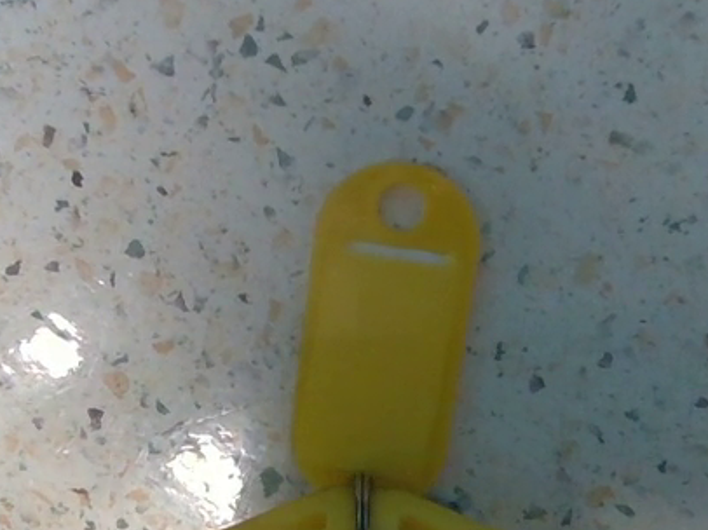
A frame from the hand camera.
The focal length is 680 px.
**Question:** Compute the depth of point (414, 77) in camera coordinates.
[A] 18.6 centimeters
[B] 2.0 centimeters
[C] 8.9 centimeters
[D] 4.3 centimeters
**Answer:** C

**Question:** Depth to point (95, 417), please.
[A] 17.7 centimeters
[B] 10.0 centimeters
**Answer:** B

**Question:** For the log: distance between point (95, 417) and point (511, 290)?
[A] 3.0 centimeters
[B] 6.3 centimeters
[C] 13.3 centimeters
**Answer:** B

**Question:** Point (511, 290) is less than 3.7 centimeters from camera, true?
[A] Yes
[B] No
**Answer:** B

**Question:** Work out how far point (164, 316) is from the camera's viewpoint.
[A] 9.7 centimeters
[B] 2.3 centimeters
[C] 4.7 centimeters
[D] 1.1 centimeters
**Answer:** A

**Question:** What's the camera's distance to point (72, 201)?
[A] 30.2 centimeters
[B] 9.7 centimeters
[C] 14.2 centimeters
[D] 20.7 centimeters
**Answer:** B

